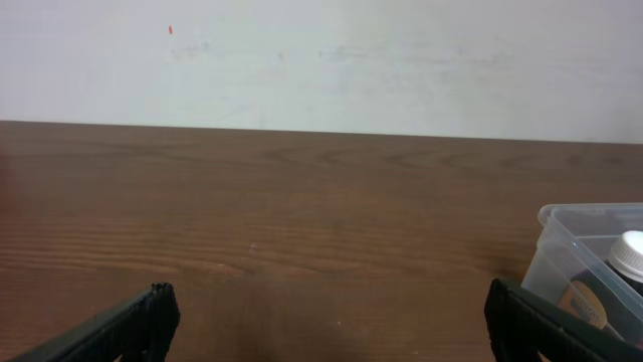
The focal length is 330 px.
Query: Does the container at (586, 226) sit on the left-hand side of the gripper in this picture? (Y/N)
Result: N.
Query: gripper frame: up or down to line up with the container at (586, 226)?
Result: Shift down.
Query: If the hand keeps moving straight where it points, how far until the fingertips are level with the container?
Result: 0.163 m along the approach axis.
